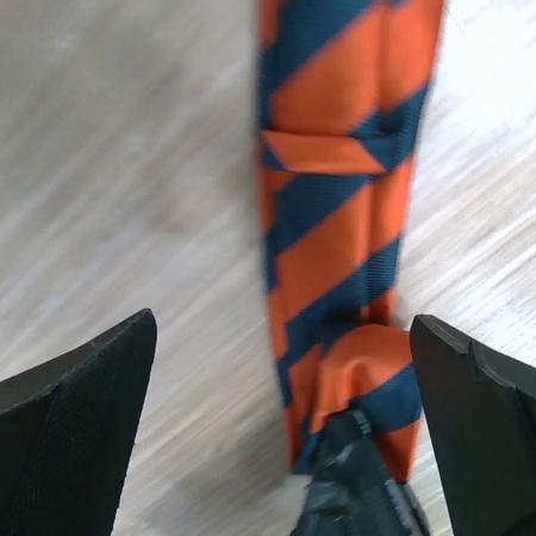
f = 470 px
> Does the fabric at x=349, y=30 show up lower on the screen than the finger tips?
no
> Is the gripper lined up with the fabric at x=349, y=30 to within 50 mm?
no
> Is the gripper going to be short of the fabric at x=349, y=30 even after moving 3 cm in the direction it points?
yes
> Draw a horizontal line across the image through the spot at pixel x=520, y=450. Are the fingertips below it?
no
